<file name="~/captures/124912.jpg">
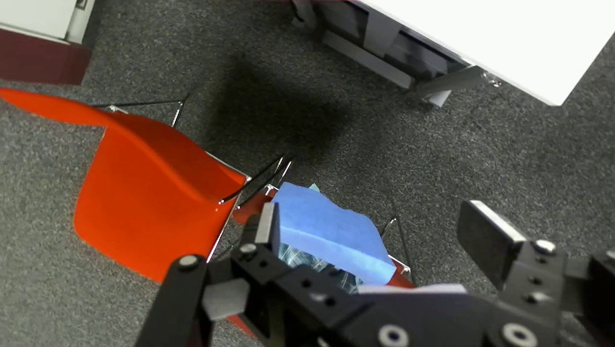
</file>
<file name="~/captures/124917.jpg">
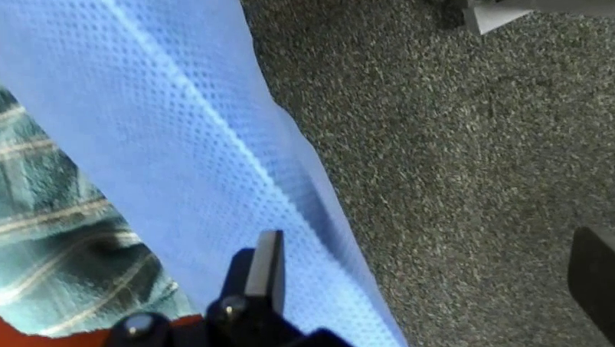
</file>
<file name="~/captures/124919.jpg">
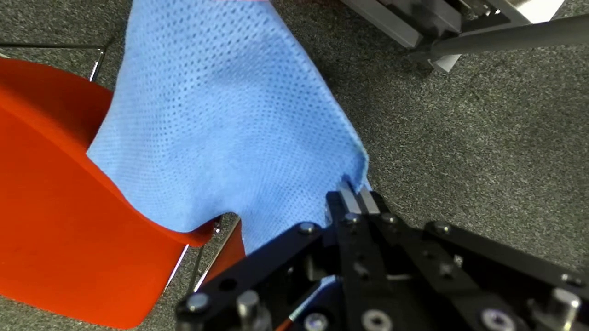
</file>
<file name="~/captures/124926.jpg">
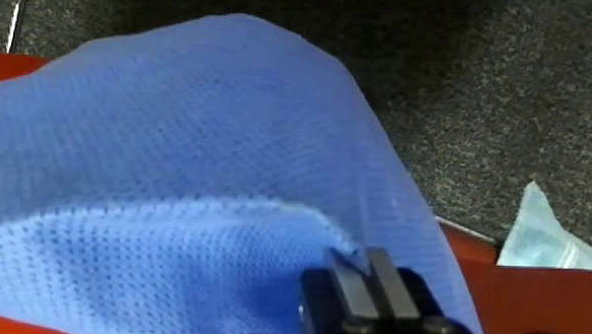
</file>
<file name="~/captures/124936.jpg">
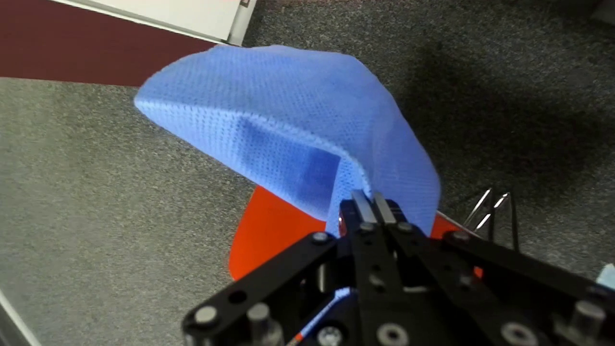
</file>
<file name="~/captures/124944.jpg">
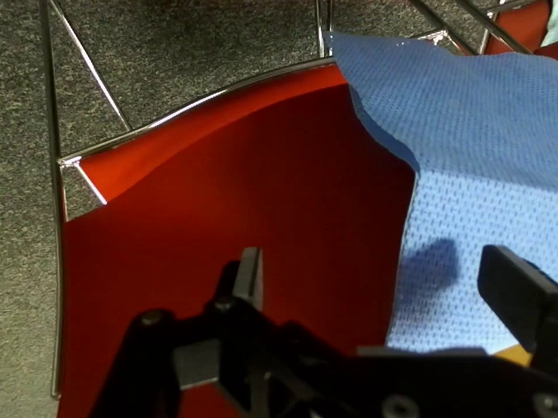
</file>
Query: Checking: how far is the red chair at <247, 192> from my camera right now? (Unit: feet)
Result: 1.0 ft
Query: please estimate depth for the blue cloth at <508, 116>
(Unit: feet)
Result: 0.8 ft
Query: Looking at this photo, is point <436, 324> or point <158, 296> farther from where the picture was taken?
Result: point <158, 296>
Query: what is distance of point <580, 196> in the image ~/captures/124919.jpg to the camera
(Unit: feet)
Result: 3.8 ft
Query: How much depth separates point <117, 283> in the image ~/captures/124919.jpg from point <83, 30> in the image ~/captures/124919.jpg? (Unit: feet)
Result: 0.9 ft
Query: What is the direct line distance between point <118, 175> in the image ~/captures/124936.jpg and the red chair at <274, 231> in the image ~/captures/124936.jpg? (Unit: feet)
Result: 4.4 ft
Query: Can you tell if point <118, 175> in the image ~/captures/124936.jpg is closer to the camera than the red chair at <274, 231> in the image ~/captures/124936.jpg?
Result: no
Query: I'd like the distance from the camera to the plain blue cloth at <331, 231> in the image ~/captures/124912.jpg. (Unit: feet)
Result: 2.0 ft
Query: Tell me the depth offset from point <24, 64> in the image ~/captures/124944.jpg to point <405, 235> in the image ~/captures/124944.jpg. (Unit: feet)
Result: -1.9 ft
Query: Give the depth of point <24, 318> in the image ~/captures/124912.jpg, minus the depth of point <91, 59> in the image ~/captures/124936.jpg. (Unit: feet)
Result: 3.0 ft
